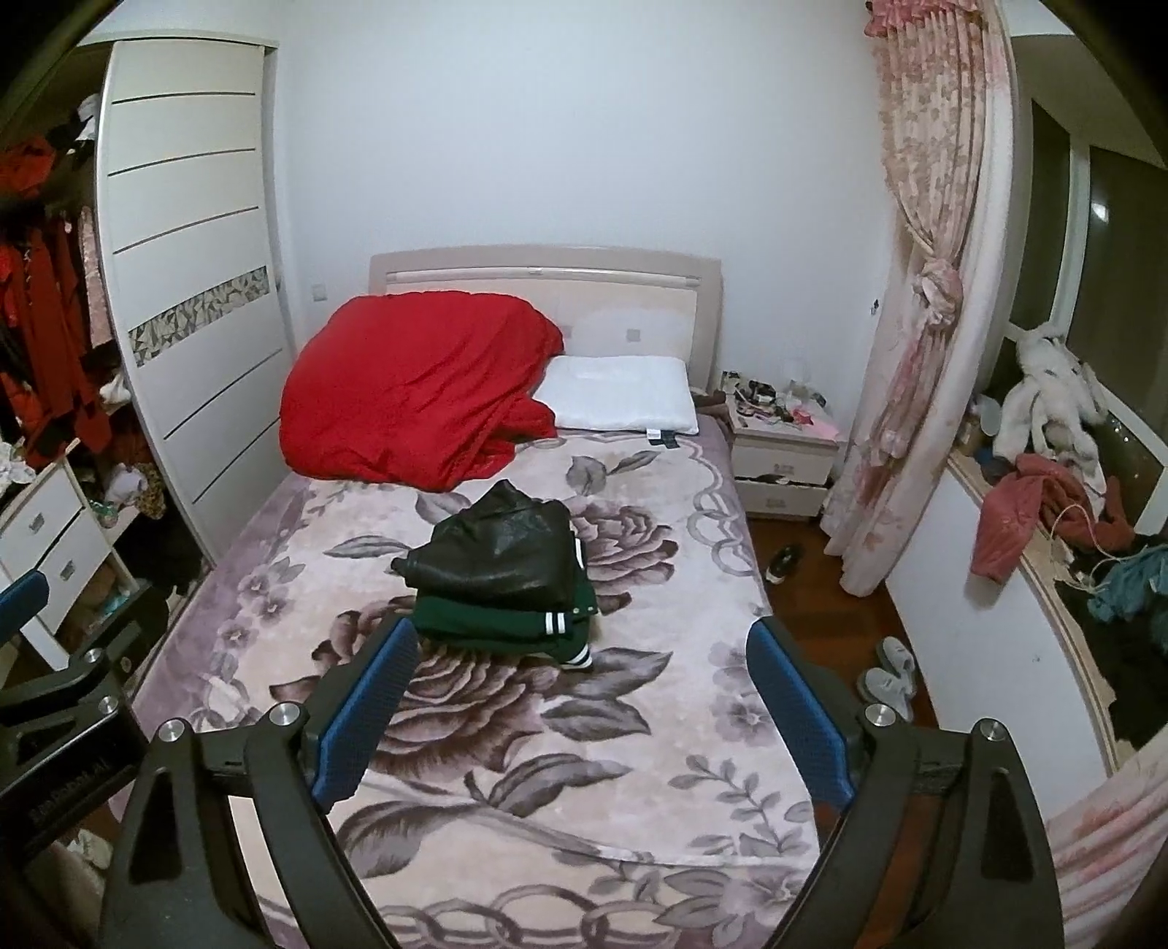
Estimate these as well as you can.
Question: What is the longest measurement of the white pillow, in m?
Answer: Estimated 0.56 meters.

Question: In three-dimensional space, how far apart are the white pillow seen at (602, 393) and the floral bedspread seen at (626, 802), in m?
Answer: Just about 1.30 meters.

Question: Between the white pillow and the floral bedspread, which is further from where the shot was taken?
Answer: The white pillow is the farther one.

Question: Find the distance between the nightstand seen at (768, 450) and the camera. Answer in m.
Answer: Depth: 1.63 meters.

